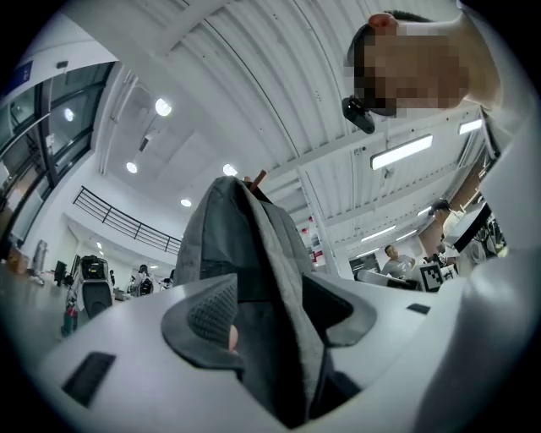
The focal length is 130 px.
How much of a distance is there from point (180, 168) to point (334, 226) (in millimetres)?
3197

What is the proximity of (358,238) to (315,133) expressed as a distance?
3.307m

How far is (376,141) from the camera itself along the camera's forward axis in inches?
52.97

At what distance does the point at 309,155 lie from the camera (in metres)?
1.488

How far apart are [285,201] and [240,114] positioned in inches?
43.50

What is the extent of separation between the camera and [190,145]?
1.330 meters

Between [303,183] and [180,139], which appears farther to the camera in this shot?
[180,139]

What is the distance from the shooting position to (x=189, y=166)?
1605 mm

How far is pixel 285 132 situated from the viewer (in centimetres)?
131.4

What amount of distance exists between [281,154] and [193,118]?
1.107 m

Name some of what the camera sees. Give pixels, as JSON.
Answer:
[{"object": "brown peg", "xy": [259, 179]}]

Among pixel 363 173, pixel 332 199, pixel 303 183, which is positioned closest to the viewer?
pixel 303 183

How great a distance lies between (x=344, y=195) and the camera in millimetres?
2181

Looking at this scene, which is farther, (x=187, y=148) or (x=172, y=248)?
(x=172, y=248)

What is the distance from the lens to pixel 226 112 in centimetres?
105.5

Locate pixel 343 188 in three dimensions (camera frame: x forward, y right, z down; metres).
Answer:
(2.034, 1.286, -0.474)

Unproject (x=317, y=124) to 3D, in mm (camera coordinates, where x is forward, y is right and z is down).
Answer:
(1244, 544, -1045)

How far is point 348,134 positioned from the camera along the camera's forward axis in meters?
1.316
